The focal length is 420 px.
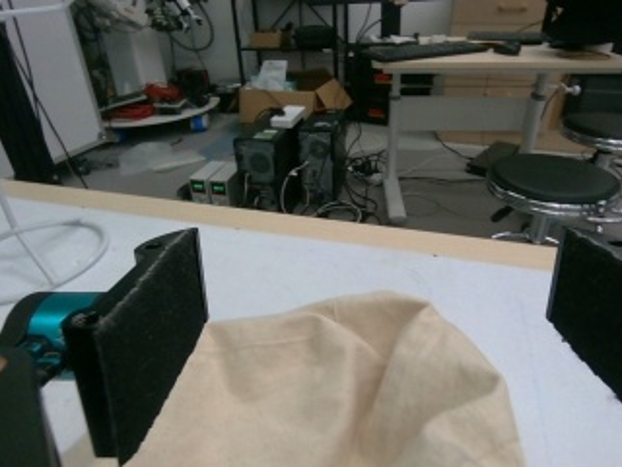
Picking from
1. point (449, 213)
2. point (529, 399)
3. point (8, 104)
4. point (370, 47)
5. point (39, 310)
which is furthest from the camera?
point (449, 213)

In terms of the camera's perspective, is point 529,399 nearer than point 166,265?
No

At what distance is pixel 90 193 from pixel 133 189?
1.584 metres

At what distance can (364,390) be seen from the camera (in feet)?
0.753

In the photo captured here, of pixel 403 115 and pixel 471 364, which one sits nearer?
pixel 471 364

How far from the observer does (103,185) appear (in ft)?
6.775

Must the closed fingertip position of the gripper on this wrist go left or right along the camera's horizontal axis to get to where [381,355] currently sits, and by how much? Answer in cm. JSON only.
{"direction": "right", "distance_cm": 3.0}

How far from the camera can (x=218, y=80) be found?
330.6 cm

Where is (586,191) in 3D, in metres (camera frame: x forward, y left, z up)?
(1.009, -0.683, 0.104)

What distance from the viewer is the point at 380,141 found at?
2.588 m

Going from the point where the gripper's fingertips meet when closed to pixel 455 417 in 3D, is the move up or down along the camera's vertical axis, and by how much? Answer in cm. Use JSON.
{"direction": "down", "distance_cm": 7.2}

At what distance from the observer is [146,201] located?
0.528 m

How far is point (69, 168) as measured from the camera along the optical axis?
2.104 metres

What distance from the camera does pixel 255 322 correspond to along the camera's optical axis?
0.244 m

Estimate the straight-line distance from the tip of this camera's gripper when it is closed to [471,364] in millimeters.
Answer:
132

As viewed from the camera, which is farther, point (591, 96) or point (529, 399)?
point (591, 96)

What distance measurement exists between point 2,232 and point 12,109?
1.025 m

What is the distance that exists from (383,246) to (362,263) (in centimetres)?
4.5

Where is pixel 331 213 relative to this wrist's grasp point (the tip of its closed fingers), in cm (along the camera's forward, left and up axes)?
(169.6, -7.5, 9.6)

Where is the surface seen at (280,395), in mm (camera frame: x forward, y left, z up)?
(228, 16, -88)

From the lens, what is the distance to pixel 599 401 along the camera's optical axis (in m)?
0.250

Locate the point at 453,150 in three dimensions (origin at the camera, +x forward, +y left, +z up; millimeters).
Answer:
(2442, -843, 486)

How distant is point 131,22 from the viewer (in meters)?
2.420

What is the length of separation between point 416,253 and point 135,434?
34.8 centimetres

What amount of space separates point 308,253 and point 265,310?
0.272ft

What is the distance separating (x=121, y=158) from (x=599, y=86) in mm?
2617

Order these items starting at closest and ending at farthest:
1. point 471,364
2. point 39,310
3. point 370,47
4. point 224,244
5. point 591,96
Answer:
point 39,310 < point 471,364 < point 224,244 < point 370,47 < point 591,96
